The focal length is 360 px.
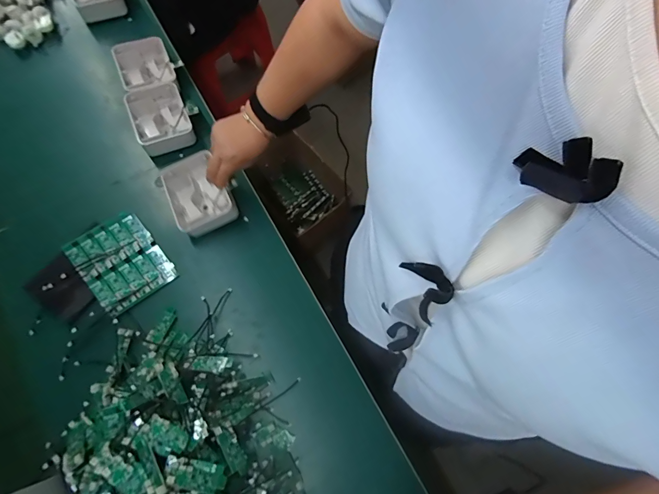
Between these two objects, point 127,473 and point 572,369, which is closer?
point 572,369

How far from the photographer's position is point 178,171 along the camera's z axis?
2.036 ft

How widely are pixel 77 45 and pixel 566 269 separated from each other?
100.4 centimetres

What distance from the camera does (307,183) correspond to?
133.7 centimetres

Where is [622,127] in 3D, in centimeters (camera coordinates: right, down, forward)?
(12.3, -5.0, 15.0)

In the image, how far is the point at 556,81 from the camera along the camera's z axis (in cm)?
16.8

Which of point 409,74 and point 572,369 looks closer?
point 572,369

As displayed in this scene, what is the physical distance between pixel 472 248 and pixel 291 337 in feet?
1.45

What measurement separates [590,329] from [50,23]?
3.392 ft

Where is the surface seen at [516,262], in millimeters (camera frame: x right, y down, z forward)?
(103, 9, 197)

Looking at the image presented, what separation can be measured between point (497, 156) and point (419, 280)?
0.10 meters

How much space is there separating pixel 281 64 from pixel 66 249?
1.469 feet

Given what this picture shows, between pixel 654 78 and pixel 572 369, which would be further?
pixel 572 369

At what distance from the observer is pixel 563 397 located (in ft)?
0.62

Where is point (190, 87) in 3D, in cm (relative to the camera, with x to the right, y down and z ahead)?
(-28.5, -32.6, 73.3)

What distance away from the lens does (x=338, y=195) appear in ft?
4.04

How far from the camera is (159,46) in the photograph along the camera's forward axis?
0.73 m

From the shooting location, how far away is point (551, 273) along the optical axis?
18.2 centimetres

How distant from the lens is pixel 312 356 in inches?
23.05

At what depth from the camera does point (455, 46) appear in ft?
0.67

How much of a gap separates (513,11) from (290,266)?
60.4 cm

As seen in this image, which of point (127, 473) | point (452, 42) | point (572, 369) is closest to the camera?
point (572, 369)

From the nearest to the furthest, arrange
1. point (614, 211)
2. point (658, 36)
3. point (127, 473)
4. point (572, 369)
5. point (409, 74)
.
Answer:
point (658, 36)
point (614, 211)
point (572, 369)
point (409, 74)
point (127, 473)
